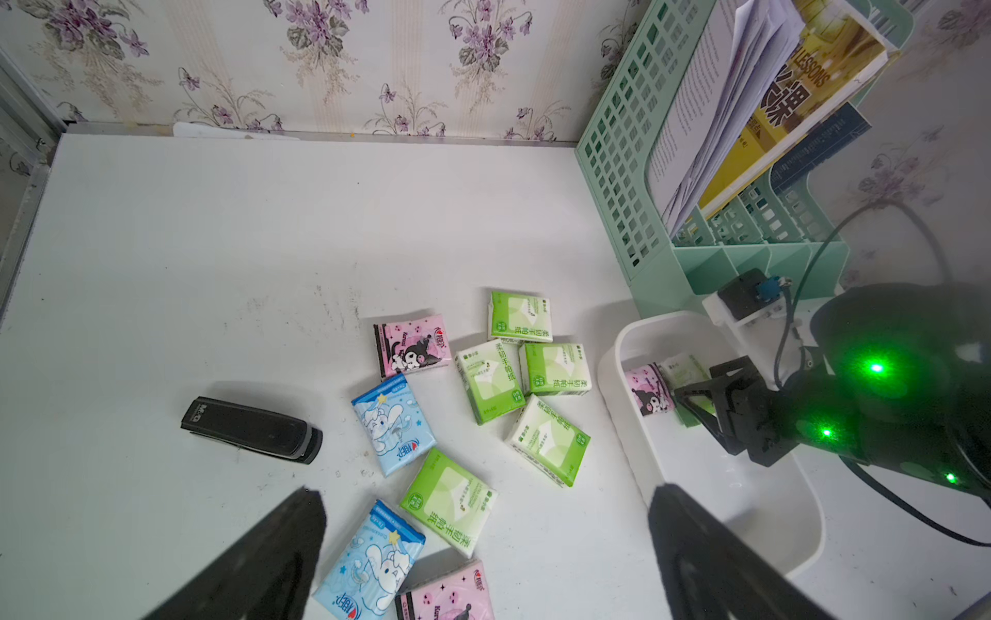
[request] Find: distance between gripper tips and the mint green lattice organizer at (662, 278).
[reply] 419 mm in a straight line.
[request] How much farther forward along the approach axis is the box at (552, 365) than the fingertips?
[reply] That'd be 256 mm.
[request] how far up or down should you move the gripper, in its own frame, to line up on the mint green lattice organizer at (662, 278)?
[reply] Shift 84 mm down.
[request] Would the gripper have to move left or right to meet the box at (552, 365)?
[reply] Confirmed: right.
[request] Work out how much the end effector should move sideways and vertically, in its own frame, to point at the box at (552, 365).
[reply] Go 71 mm right and 143 mm down.
